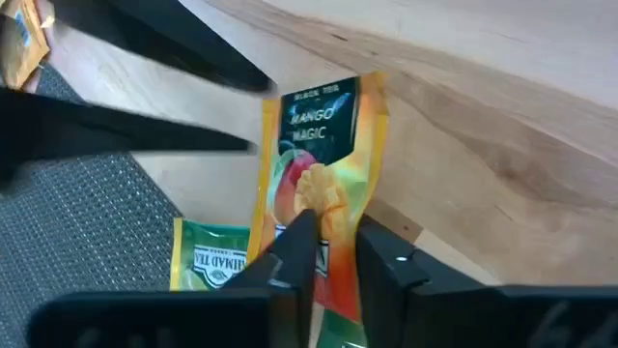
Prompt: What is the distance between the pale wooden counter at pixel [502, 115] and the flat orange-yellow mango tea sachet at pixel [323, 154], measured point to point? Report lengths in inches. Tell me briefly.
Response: roughly 2.3 inches

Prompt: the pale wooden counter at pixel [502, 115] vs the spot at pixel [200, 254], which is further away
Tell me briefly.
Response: The spot at pixel [200, 254] is more distant.

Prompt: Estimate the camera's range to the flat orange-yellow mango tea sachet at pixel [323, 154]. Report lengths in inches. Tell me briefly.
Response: Roughly 4.3 inches from the viewpoint.

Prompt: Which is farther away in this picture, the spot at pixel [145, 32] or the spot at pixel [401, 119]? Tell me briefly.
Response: That's the spot at pixel [401, 119].

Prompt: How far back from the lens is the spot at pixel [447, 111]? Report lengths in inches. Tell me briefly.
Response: It's 4.1 inches away.

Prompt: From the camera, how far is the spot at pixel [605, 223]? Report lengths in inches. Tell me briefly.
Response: 3.3 inches from the camera.

